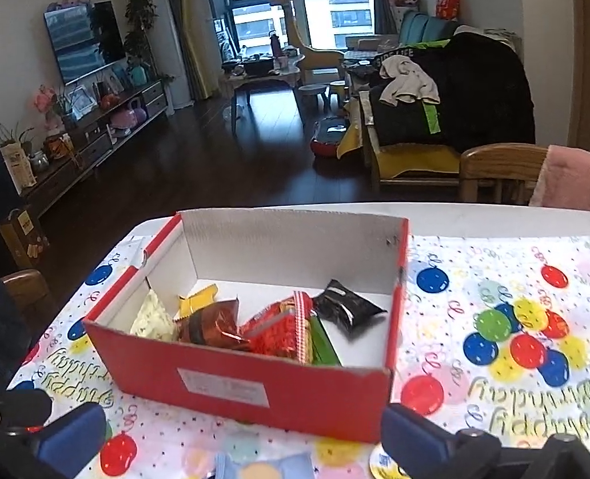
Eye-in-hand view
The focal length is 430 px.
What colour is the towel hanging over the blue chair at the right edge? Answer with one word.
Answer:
Brown (the chair is brown wood, not blue; the towel is pink)
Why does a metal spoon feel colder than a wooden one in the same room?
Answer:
Metal conducts heat away from your hand faster than wood does.
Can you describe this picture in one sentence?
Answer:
An open red box holding several colourful packets sits on a table with a balloon-patterned cloth, with a living room behind it and gripper parts at the bottom edge.
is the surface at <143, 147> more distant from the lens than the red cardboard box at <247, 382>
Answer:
yes
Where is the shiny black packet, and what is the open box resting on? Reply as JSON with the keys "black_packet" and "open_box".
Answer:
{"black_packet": "in the open box", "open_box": "on the table covered with a balloon-patterned cloth"}
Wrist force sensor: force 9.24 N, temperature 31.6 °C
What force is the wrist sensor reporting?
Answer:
9.24 N
